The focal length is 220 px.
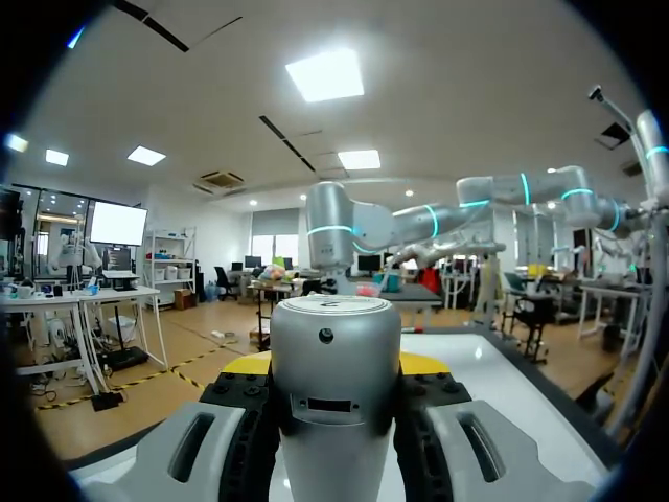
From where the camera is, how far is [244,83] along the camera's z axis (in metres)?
1.422

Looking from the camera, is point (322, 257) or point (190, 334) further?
point (190, 334)

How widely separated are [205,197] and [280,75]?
161.20 inches

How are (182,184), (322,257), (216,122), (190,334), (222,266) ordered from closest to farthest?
(322,257)
(216,122)
(190,334)
(182,184)
(222,266)

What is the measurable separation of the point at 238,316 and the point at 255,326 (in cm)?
69.6

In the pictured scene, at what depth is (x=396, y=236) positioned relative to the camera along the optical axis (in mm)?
547

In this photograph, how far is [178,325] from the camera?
254.9 centimetres

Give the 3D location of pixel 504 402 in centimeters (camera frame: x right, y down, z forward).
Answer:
(29.6, 25.8, 25.0)

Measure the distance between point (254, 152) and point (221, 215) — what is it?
2.831 metres

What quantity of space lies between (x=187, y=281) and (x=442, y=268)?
17.643 feet

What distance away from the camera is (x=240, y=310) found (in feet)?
13.264

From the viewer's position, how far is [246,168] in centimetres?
338.1

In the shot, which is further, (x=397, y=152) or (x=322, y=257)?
(x=397, y=152)

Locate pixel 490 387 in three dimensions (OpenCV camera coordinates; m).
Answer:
(0.304, 0.260, 0.311)

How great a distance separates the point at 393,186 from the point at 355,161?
1.164 m

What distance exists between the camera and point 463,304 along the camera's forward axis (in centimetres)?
401.2

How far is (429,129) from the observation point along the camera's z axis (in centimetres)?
223.4

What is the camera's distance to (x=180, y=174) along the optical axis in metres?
3.105

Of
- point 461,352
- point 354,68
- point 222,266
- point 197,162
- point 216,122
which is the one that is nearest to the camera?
point 461,352

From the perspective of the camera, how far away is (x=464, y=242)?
4.721 ft

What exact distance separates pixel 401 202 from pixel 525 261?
10.359 ft

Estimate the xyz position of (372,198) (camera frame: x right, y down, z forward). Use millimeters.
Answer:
(729, -1337, 4744)

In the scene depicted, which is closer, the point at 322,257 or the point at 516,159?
the point at 322,257
